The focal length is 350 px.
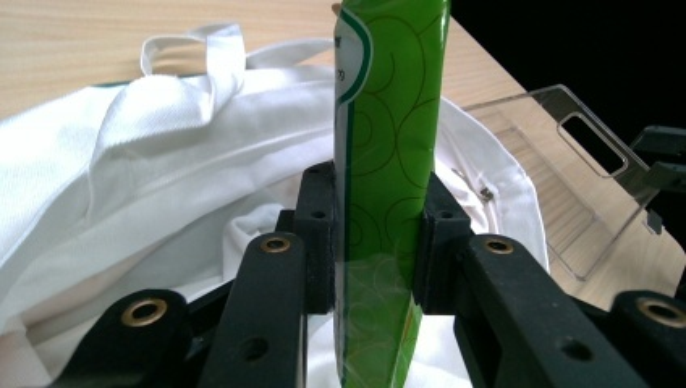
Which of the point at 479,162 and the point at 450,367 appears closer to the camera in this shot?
the point at 450,367

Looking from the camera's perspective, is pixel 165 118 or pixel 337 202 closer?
pixel 337 202

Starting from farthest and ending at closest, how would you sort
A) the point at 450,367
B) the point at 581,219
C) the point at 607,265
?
the point at 581,219 > the point at 607,265 > the point at 450,367

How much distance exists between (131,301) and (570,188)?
0.515 metres

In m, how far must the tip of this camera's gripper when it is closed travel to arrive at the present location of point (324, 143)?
0.129

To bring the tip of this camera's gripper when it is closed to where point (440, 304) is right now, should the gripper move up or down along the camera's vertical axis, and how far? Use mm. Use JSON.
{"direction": "down", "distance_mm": 20}

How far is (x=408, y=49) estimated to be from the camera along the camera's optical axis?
0.071m

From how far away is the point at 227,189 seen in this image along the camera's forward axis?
7.85 inches

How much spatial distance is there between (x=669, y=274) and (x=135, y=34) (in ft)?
2.120

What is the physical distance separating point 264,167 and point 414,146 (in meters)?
0.150

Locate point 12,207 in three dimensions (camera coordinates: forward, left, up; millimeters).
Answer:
(126, 120, -5)

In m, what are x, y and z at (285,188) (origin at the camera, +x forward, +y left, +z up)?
(0.245, 0.040, 0.004)

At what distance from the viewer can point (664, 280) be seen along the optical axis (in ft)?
1.385

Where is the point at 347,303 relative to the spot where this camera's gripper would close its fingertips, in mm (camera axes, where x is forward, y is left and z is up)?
(-20, 8, -22)

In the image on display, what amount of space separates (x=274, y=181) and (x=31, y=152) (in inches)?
4.55

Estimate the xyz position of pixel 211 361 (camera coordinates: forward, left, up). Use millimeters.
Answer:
(49, 18, -23)

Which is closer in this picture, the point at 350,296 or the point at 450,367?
the point at 350,296

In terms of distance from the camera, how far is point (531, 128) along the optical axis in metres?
0.500

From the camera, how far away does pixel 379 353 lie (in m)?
0.100

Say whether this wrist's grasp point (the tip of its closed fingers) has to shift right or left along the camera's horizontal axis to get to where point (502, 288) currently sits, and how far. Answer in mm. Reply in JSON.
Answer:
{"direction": "right", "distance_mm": 19}

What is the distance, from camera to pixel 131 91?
133mm

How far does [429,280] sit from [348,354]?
0.036 meters

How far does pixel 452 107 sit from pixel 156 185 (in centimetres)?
18.2

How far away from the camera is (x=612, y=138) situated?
1.310ft

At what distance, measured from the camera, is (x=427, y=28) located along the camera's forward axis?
0.070 m

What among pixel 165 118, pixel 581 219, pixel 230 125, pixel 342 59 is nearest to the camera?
pixel 342 59

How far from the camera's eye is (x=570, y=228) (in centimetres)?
40.3
